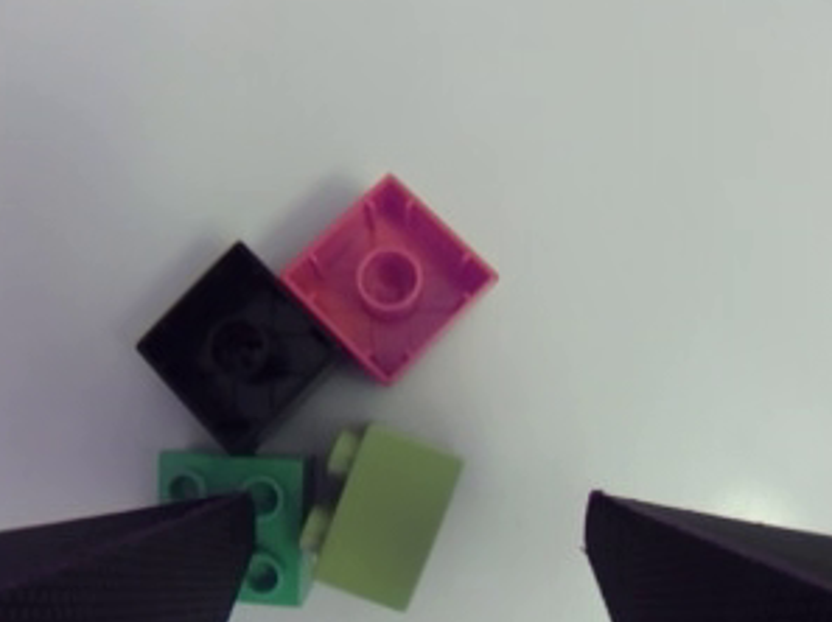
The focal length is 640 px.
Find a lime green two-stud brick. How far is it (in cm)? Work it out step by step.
Position in the image: (382, 525)
Opposite edges: (340, 498), (436, 536)
Apparent size = sqrt((436 - 340)**2 + (536 - 498)**2) = 103 px
Real size ~ 1.9 cm
Distance from the camera = focal length * real size / apparent size = 640 * 1.9 / 103 = 11.8 cm
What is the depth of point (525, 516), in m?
0.144
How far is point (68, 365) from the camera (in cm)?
14.3
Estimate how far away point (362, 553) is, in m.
0.111
